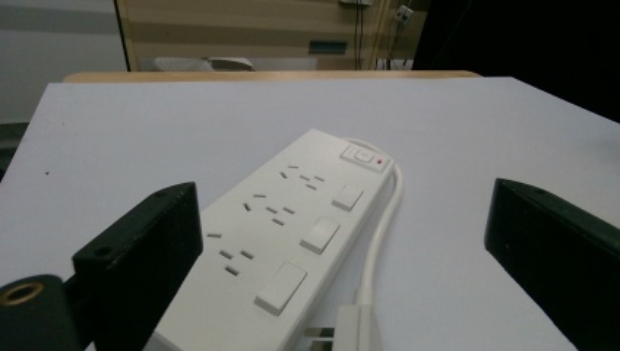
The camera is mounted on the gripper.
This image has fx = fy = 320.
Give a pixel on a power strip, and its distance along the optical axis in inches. column 293, row 236, 7 inches
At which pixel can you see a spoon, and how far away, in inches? not found
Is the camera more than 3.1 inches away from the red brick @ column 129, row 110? not visible
